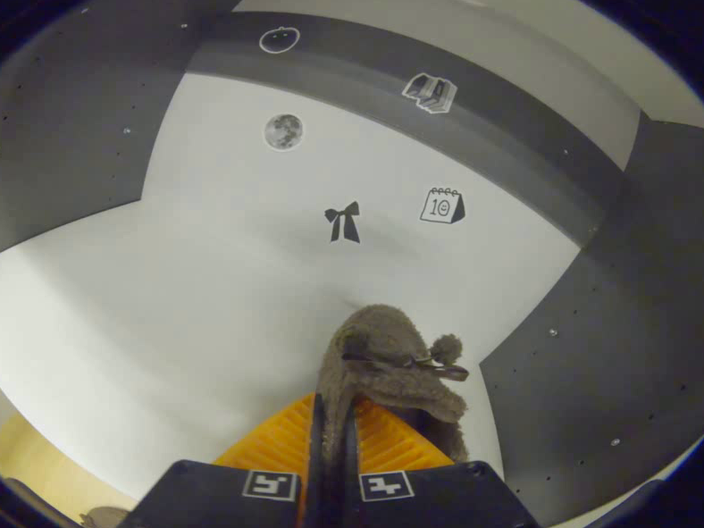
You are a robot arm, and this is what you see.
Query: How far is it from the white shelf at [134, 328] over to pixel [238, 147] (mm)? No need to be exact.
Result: Looks like 200 millimetres.
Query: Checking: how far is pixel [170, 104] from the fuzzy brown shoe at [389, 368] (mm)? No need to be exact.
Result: Looks like 347 millimetres.
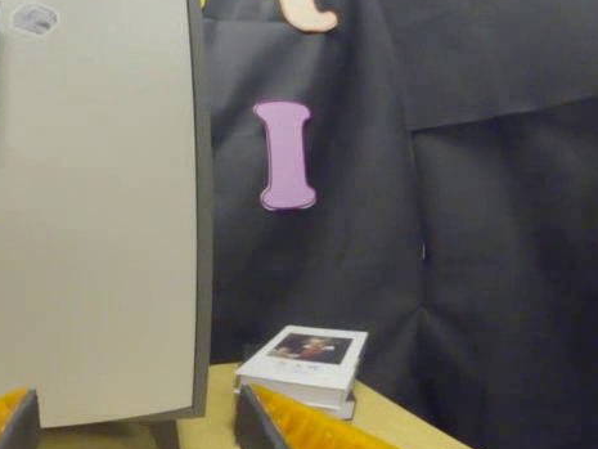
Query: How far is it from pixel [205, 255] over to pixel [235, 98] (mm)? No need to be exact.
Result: Looks like 628 millimetres.
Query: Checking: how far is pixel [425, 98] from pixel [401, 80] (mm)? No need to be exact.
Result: Looks like 95 millimetres.
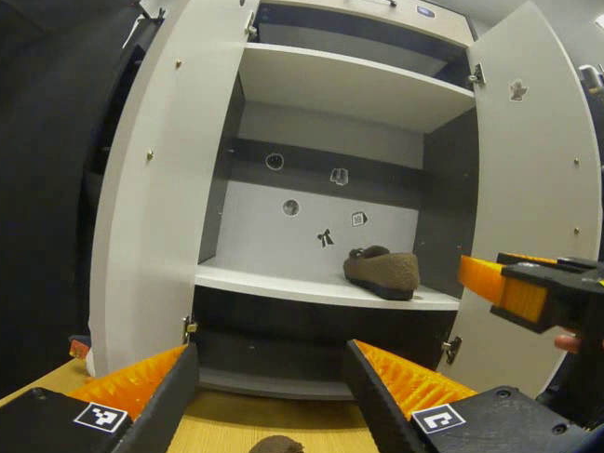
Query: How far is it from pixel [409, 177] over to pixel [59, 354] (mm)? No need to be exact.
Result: Looks like 1214 millimetres.
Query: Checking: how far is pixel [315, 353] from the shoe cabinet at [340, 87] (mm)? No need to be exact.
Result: Looks like 637 millimetres.
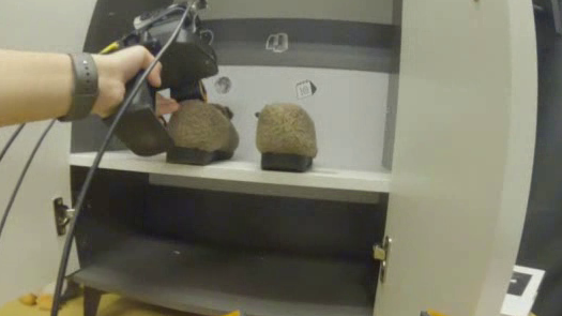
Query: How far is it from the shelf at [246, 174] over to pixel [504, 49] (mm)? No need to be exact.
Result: Looks like 313 millimetres.
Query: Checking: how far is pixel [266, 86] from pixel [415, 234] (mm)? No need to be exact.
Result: Looks like 486 millimetres.
